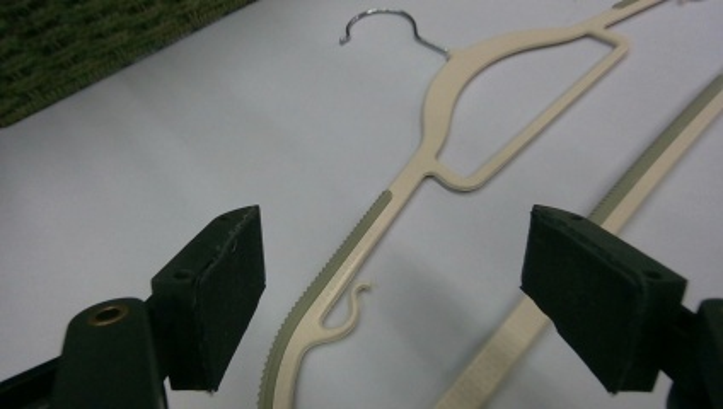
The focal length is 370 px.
Estimate the depth separation of the spot at pixel (38, 82) relative to the spot at pixel (546, 244).
[a] 4.0 cm
[b] 7.3 cm
[c] 13.3 cm
[d] 2.2 cm
Answer: c
Estimate the depth separation of the spot at pixel (287, 23) relative to the spot at pixel (227, 94).
[a] 2.2 cm
[b] 3.8 cm
Answer: b
Estimate the depth separation of the spot at pixel (212, 125) relative to the spot at pixel (597, 307).
[a] 22.4 cm
[b] 36.1 cm
[c] 58.3 cm
[d] 13.8 cm
Answer: d
Compute the norm of the vector from the spot at pixel (699, 70) to the spot at pixel (546, 244).
[a] 14.3 cm
[b] 20.1 cm
[c] 28.3 cm
Answer: b
